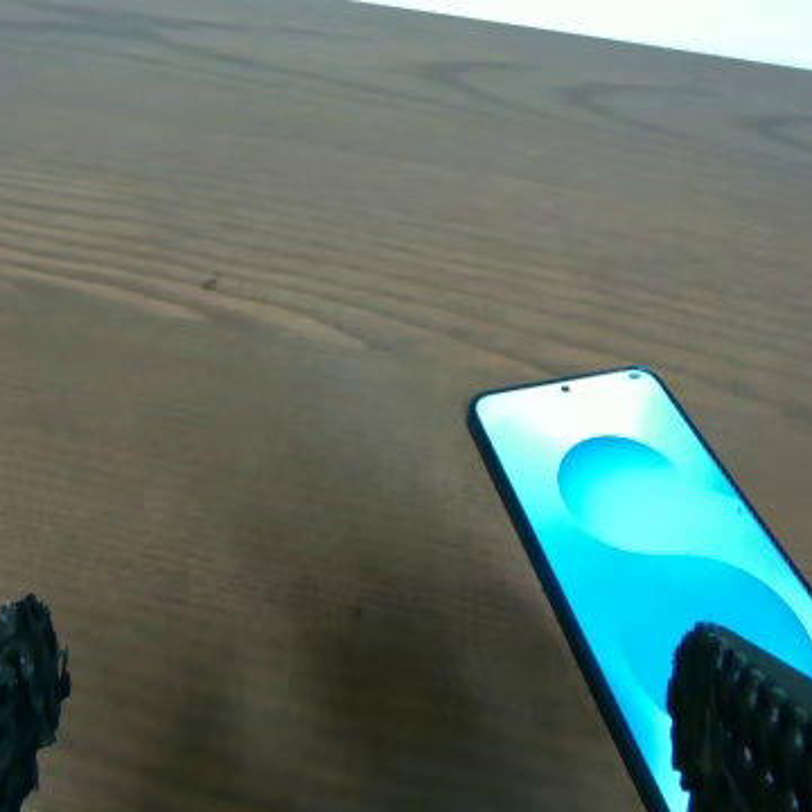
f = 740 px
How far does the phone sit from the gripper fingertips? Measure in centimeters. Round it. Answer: 15
